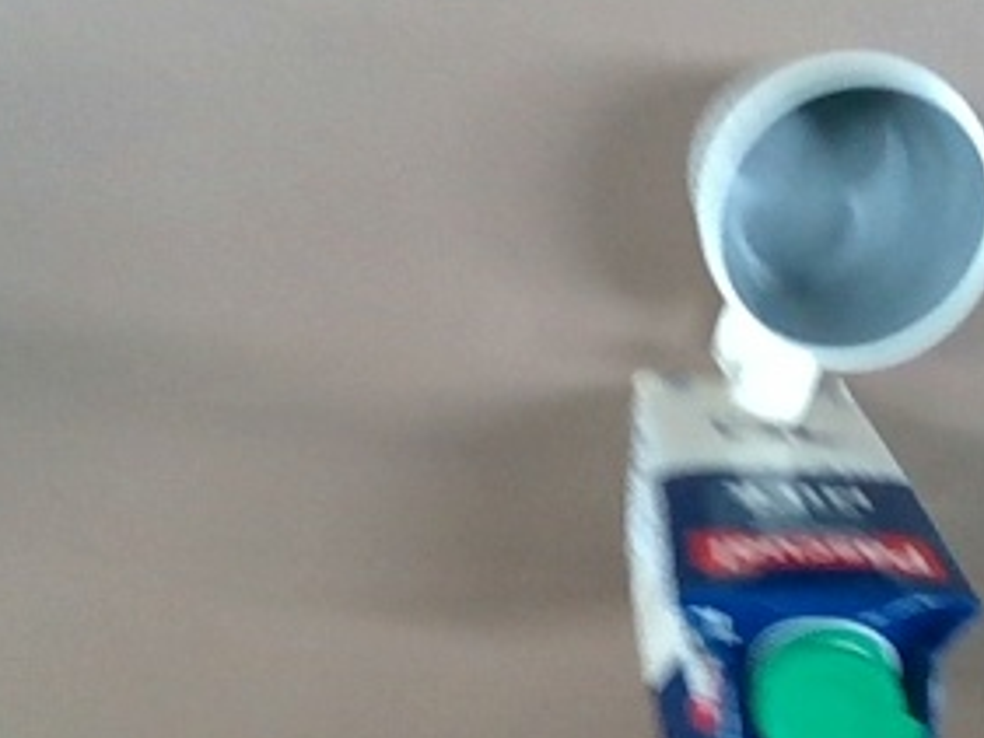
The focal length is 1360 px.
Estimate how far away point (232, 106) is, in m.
0.456
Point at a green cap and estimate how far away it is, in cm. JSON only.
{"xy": [831, 711], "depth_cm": 29.6}
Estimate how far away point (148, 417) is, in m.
0.482
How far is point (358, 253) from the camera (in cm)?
46.7
